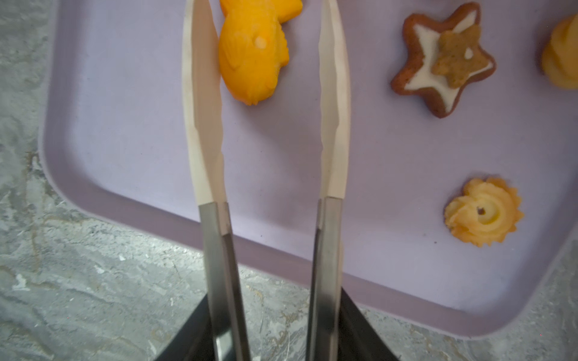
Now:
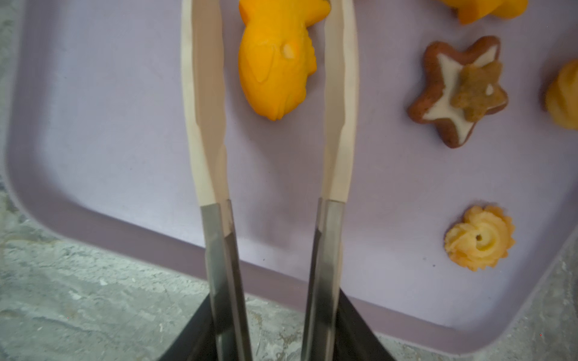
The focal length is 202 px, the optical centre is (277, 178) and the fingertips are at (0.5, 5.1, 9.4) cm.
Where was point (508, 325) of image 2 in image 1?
[525, 307]
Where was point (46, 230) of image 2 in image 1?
[77, 210]
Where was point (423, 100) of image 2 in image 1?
[404, 71]
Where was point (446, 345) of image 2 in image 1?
[457, 327]
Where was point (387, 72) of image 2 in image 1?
[368, 49]
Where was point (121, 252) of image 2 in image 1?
[139, 230]
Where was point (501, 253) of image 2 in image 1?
[508, 226]
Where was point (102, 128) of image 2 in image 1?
[118, 119]
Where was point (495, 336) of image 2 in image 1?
[510, 318]
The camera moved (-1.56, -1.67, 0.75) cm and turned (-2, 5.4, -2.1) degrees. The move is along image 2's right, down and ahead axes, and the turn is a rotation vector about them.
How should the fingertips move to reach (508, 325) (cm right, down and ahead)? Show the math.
Same point in image 1: (525, 307)
Lens distortion: small
With the camera's turn undone = (525, 307) rotated by (2, -5.4, 2.1) degrees = (474, 293)
Parallax in x = 474 − 508 = -34 px
Pixels from centre = 474 − 277 = 197 px
Depth = (focal length × move right − pixels from centre × move ahead) ÷ parallax = (202 × (-1.56) − 197 × 0.75) ÷ (-34) = (-315.12 − 147.75) ÷ (-34) = -462.87 ÷ (-34) = 13.6 cm
Right of the camera ≈ 15.6 cm
Down from the camera ≈ 9.3 cm
From the fingertips = (right, down, depth) − fingertips = (15.6, 9.3, 13.6) − (0.5, 5.1, 9.4) = (15.1, 4.2, 4.2) cm
Would the fingertips close on that exact spot? no
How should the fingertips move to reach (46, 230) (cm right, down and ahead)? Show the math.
Same point in image 1: (77, 210)
Lens distortion: small
With the camera's turn undone = (77, 210) rotated by (2, -5.4, 2.1) degrees = (35, 197)
Parallax in y = 197 − 230 = -33 px
Pixels from centre = 197 − 178 = 19 px
Depth = (focal length × move down − pixels from centre × move ahead) ÷ parallax = (202 × (-1.67) − 19 × 0.75) ÷ (-33) = (-337.34 − 14.25) ÷ (-33) = -351.59 ÷ (-33) = 10.7 cm
Right of the camera ≈ -12.3 cm
Down from the camera ≈ 2.6 cm
From the fingertips = (right, down, depth) − fingertips = (-12.3, 2.6, 10.7) − (0.5, 5.1, 9.4) = (-12.8, -2.5, 1.3) cm
Would the fingertips close on that exact spot? no
